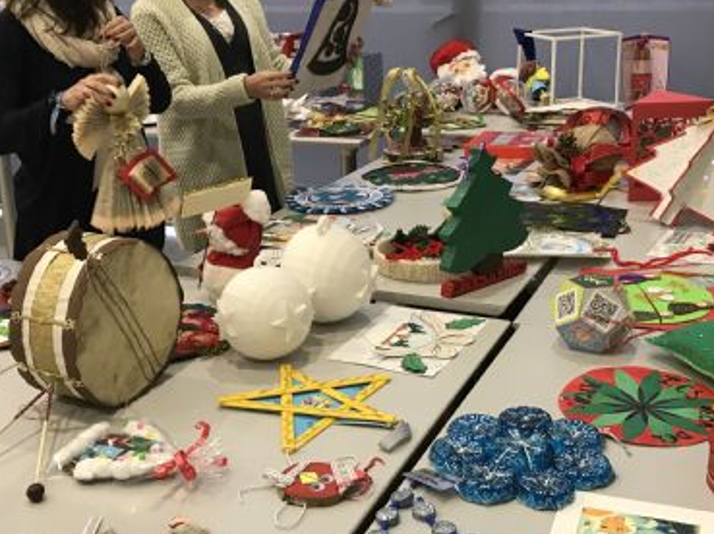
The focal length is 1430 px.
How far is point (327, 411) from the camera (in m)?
2.05
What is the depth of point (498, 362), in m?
2.21
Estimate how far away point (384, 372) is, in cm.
218.9
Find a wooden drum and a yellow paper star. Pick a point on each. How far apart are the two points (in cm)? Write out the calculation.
Wooden drum: pixel (93, 318), depth: about 202.3 cm
Yellow paper star: pixel (314, 405), depth: about 207.9 cm
Difference across the image: about 33.6 cm
Depth difference = 207.9 - 202.3 = 5.6 cm
Total distance = sqrt(difference across the image^2 + depth difference^2) = sqrt(33.6^2 + 5.6^2) = 34.1 cm
